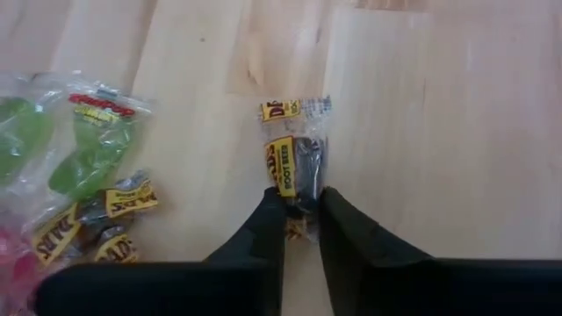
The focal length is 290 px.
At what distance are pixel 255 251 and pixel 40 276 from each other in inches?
3.74

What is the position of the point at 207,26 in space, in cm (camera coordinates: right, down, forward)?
(-3.3, -6.1, 13.3)

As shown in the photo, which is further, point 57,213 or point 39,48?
point 39,48

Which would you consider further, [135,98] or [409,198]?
[135,98]

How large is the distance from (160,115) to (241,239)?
81 millimetres

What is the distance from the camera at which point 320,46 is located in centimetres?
12.5

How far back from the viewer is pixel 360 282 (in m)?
0.07

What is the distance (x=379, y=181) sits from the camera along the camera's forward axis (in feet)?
0.36

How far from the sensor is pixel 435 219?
10.5 cm

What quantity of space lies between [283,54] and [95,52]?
90mm

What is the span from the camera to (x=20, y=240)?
111 mm

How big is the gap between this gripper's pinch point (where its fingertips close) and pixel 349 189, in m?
0.02

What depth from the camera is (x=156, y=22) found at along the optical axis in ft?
0.45

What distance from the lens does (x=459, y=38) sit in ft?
0.39

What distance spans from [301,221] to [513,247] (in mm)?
76

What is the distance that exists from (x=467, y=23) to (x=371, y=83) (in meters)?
0.05

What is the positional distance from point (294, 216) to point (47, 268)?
0.09 m

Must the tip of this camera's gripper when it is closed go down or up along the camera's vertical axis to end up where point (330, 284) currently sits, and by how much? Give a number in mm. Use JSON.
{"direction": "down", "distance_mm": 20}

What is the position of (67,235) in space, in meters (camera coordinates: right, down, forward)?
(-0.078, 0.029, 0.105)

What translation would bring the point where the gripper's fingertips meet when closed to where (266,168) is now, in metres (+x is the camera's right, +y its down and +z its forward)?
(-0.016, -0.014, 0.006)

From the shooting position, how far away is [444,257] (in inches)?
4.00

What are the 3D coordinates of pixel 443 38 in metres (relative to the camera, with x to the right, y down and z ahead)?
(0.070, -0.051, 0.120)

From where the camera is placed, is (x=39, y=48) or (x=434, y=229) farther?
(x=39, y=48)

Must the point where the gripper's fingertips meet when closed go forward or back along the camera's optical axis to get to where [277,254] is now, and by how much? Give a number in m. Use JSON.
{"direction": "back", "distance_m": 0.046}

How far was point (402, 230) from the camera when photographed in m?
0.10
